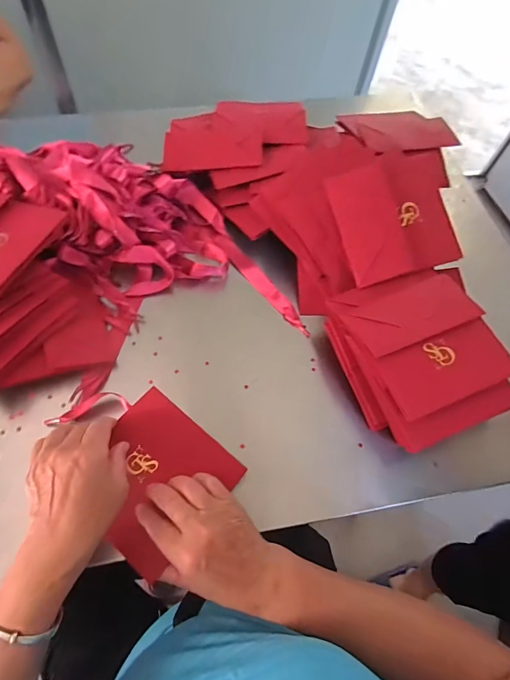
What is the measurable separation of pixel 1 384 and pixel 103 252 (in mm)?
206

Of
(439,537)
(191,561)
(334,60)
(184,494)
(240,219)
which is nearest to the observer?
(191,561)

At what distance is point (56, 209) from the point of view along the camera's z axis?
464mm

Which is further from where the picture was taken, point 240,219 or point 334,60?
point 334,60

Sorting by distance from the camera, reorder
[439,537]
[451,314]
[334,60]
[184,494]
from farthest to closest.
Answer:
1. [334,60]
2. [439,537]
3. [451,314]
4. [184,494]

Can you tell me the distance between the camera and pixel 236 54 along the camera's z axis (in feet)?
4.360

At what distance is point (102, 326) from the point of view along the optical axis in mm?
446

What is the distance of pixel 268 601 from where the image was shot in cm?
28.2

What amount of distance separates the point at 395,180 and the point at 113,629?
2.280 ft

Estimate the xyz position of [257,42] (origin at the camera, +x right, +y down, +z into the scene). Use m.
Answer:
(0.002, -0.953, 1.327)

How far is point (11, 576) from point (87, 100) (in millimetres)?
1411

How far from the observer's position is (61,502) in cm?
26.8

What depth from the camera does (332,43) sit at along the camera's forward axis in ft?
4.426

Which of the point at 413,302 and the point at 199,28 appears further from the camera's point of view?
the point at 199,28

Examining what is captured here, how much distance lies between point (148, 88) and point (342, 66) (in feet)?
2.155

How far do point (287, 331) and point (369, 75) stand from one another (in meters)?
1.246

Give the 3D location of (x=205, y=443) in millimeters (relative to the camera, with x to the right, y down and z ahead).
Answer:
(-53, 113, 376)

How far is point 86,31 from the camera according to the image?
1.138 metres

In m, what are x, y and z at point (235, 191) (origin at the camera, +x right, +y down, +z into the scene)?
(-0.030, -0.204, 0.544)

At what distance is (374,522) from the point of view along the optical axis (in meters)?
1.023

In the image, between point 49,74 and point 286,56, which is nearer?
point 49,74

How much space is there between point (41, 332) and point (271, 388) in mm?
364

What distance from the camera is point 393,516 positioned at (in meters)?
0.994
